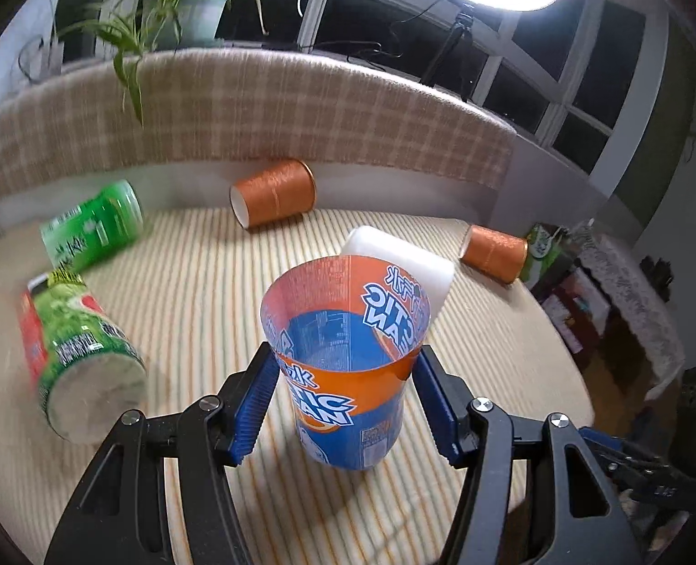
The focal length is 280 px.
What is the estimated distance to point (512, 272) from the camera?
0.336 meters

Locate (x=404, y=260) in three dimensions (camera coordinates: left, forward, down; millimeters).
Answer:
(-47, 229, -18)

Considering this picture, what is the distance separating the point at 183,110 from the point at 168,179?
0.091 metres

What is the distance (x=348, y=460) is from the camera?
0.121m

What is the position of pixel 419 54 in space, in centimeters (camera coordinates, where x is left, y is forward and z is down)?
(-31.3, 88.2, -97.9)

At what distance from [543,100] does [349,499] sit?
208.6cm

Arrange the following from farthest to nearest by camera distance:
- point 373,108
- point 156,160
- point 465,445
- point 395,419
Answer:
point 373,108, point 156,160, point 395,419, point 465,445

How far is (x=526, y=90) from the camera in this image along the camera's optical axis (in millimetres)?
1105

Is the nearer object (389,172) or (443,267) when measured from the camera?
(443,267)

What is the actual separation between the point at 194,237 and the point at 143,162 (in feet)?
0.402

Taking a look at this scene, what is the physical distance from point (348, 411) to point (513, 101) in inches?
70.85

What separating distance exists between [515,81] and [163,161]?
169.7cm

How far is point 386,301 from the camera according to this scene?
5.16 inches

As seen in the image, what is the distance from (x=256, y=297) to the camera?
245 millimetres

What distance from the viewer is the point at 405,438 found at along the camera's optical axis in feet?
0.626

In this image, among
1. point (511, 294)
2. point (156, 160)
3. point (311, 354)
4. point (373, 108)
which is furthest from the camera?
point (511, 294)

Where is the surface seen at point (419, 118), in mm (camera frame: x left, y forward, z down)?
(-99, 331, -225)

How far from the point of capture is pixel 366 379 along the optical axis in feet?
0.276

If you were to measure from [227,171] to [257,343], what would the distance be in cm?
22.1

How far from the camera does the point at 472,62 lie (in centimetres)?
94.7

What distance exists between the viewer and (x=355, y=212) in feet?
1.283

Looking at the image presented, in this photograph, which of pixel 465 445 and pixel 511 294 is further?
pixel 511 294
